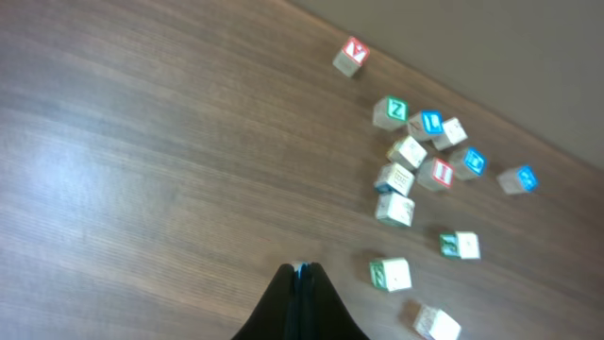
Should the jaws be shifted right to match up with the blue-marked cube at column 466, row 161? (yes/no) Yes.
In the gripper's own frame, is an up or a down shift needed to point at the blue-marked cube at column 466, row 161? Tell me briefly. Move down.
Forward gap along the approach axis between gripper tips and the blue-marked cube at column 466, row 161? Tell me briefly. About 11.4 inches along the axis.
